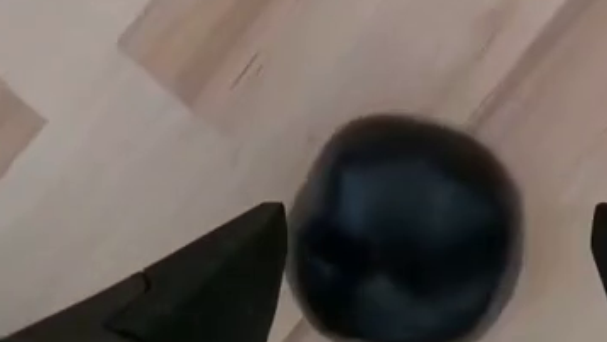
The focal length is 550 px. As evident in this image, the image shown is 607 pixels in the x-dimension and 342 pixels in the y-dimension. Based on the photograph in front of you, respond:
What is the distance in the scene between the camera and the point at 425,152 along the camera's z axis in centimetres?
12.3

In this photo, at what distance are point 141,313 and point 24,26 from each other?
134 mm

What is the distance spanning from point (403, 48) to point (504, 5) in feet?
0.103

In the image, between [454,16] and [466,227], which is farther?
[454,16]

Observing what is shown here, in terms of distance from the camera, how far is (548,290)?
0.150 m

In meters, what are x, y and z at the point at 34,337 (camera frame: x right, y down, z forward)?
(-0.029, 0.018, 0.068)

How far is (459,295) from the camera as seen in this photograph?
0.392ft

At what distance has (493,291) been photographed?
125 mm

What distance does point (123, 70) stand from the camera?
168 mm

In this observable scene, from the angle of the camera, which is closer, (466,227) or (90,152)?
(466,227)

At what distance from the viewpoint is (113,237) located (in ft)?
0.559

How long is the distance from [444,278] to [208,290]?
6.0 centimetres

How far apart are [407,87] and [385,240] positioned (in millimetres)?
55

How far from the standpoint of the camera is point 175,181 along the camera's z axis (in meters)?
0.167

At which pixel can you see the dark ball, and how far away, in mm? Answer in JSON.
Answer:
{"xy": [403, 233], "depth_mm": 117}

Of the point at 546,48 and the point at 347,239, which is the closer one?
the point at 347,239

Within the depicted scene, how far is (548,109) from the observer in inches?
5.81

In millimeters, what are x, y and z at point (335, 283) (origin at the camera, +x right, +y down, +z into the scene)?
(7, 24, 122)
